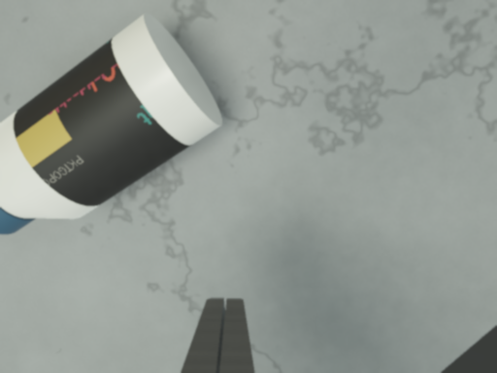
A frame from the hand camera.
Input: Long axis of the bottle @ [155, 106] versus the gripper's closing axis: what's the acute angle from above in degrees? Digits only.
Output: 32
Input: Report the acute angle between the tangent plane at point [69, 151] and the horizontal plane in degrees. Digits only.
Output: 10
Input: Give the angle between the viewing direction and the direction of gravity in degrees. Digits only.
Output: 13
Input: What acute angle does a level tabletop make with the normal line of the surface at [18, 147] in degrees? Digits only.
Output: 73
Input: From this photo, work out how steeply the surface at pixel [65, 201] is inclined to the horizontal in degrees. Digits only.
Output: 45
